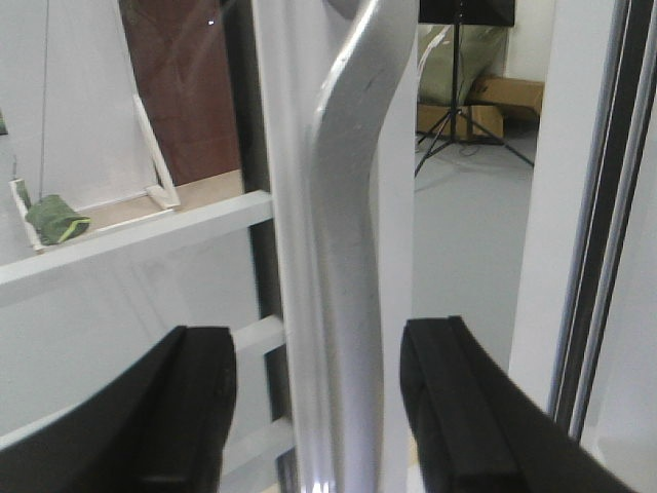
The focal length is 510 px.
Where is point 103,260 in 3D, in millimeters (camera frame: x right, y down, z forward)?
(-92, 16, 221)

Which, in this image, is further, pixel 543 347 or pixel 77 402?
pixel 543 347

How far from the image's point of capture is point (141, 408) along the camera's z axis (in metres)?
0.08

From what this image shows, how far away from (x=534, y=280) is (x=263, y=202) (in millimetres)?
376

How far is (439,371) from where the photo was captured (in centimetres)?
8.9

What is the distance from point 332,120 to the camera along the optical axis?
216 mm

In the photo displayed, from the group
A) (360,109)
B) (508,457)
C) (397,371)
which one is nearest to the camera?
(508,457)

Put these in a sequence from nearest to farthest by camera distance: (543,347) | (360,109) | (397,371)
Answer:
1. (360,109)
2. (397,371)
3. (543,347)

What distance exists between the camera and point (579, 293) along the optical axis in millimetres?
503

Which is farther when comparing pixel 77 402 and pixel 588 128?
pixel 588 128

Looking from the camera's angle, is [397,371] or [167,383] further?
[397,371]

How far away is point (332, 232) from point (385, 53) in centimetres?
8.1

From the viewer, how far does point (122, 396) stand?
81 mm

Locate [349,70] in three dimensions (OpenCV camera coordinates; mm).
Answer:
(14, -63, 207)

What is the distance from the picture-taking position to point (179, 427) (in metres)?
0.08

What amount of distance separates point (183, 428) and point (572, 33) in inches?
18.34

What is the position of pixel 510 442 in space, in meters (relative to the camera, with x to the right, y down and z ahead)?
(0.027, 0.031, 0.072)

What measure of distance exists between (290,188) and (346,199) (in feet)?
0.09

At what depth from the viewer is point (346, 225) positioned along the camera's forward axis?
23.5 cm

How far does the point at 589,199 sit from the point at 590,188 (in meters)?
0.01

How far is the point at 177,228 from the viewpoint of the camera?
0.24 m

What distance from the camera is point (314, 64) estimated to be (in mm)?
226

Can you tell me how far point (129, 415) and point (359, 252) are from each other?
171 millimetres
